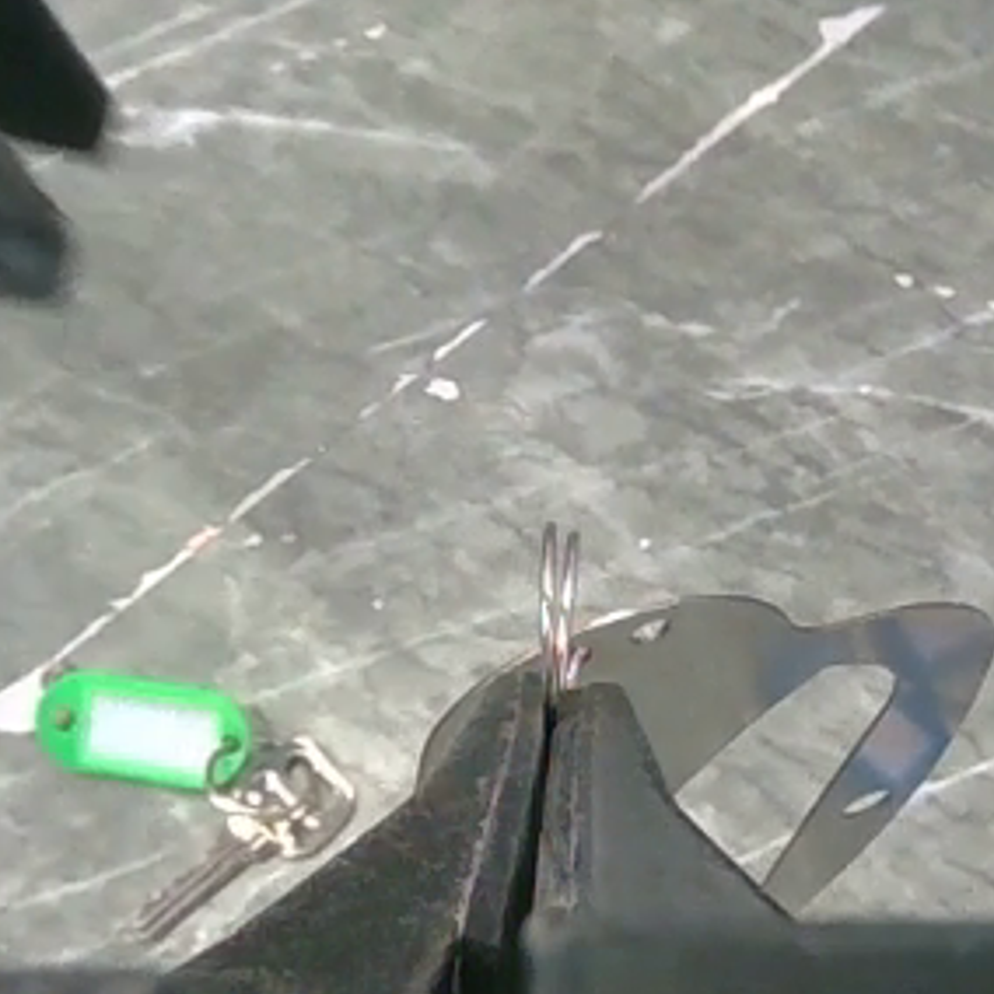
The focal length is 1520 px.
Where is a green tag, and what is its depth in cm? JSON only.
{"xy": [127, 729], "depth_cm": 33.6}
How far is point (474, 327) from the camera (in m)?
0.391
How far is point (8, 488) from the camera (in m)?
0.374
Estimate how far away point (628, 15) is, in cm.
44.1
